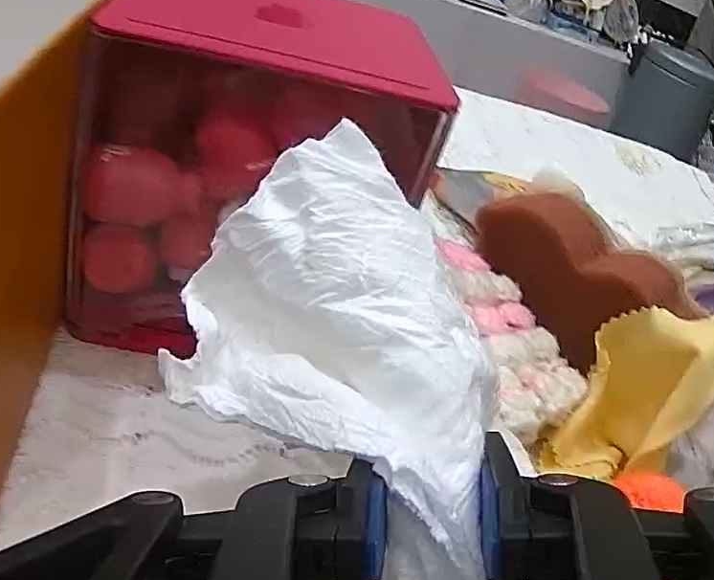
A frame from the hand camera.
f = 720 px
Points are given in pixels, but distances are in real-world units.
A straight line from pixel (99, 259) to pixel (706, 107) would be 1.70 m long.
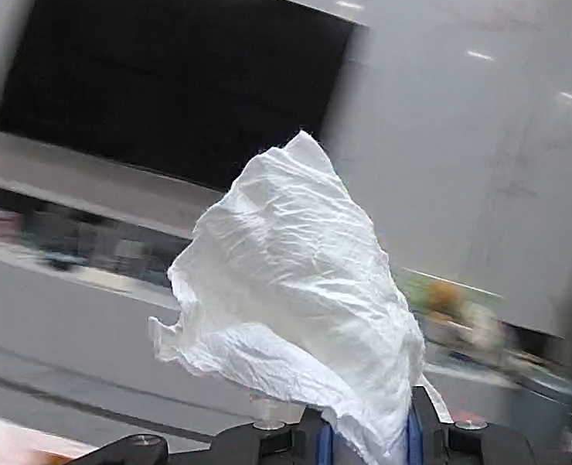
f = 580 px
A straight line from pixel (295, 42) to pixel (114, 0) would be 0.62 m long.
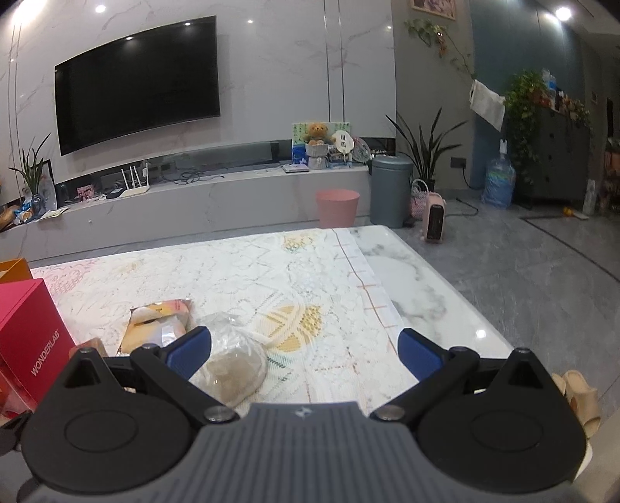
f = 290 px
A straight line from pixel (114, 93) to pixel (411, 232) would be 1.94 m long.
